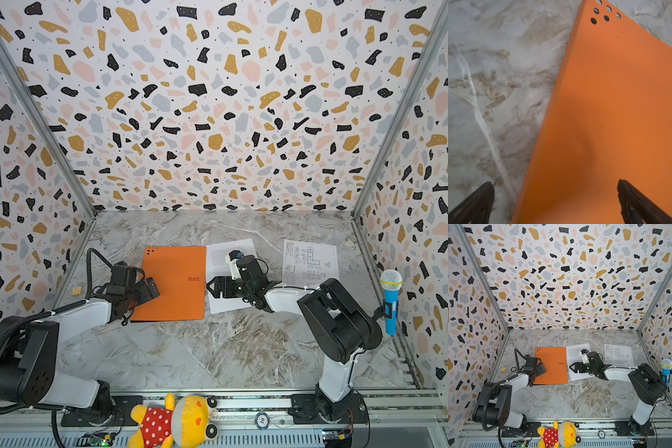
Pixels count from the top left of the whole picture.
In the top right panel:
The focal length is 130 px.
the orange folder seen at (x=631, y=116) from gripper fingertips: 11.6 centimeters
